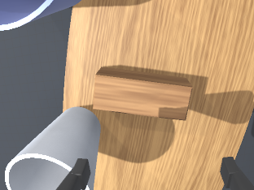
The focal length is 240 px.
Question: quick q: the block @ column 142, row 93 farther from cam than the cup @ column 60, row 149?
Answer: yes

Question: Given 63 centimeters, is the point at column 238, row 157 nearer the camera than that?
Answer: yes

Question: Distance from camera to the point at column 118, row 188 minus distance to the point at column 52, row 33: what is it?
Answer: 5.4 centimeters

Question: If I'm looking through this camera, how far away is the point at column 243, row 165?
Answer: 25.7 centimeters

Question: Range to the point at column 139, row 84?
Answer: 19.5 centimeters

